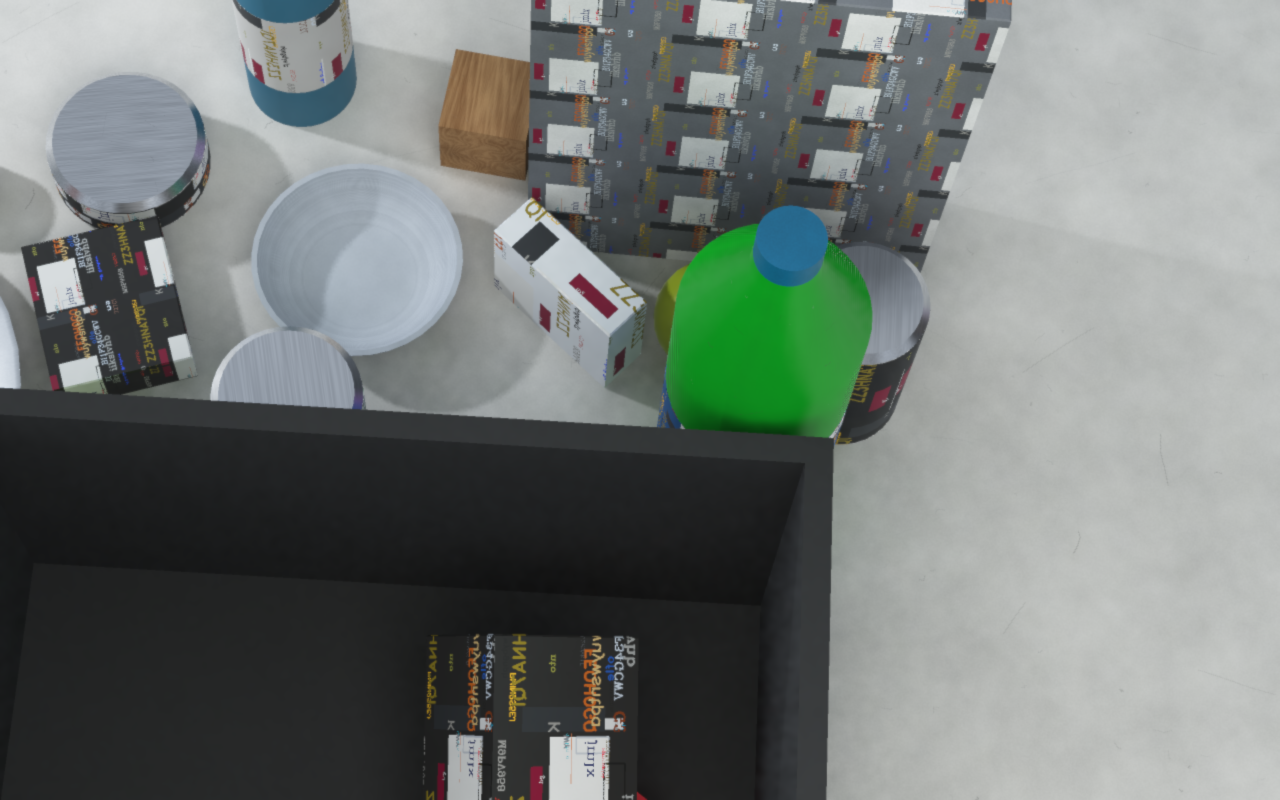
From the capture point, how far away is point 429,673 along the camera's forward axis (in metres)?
1.222

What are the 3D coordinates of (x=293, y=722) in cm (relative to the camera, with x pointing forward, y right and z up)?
(130.4, -17.5, -16.3)

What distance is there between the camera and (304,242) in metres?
1.397

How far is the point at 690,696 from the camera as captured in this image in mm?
1319

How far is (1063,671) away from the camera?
1.336 meters

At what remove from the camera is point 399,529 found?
1.249 m

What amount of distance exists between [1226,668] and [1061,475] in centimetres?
13.2

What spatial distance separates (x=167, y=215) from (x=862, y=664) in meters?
0.441

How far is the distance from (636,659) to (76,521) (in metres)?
0.285

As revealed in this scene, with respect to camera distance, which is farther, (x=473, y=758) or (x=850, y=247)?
(x=850, y=247)

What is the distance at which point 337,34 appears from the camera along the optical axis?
136.0 cm

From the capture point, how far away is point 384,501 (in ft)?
3.974

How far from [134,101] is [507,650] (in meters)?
0.409

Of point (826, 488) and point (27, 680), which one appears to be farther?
point (27, 680)

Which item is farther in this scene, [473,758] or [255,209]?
[255,209]

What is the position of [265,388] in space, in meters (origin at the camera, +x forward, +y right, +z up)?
(1.255, -0.182, 0.006)

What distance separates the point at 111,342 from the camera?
4.426ft
